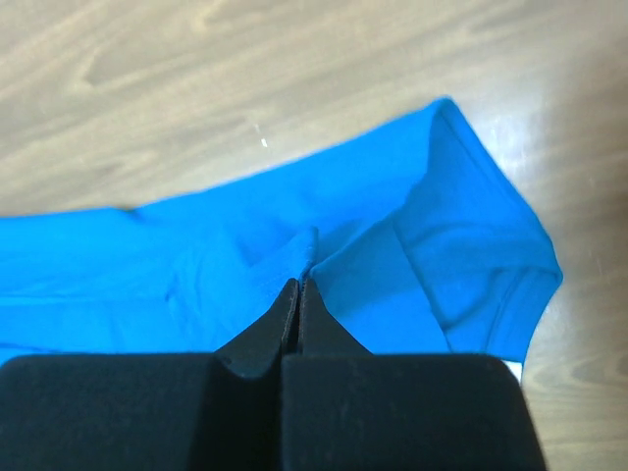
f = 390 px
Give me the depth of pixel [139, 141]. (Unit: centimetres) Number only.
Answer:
28.4
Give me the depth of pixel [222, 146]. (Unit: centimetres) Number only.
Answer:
26.7
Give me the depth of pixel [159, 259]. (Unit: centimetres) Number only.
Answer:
28.7
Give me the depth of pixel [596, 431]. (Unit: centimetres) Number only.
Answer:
22.5
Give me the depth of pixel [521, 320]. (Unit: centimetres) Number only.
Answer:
22.6
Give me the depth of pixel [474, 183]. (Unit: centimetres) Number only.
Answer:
22.7
